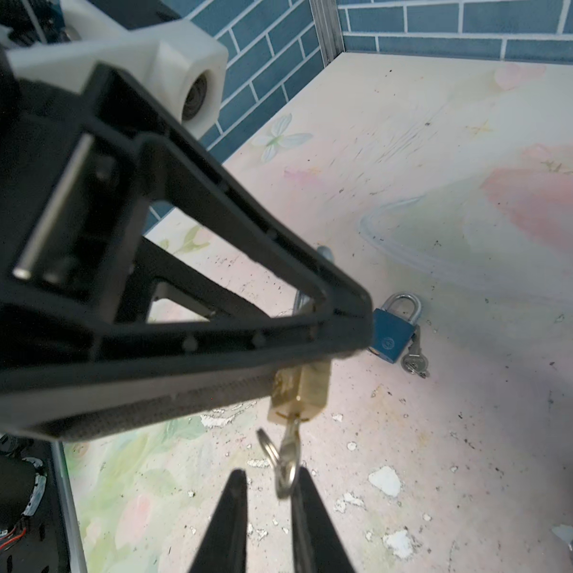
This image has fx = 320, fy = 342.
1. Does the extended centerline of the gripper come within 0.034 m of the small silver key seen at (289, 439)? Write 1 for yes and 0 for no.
1
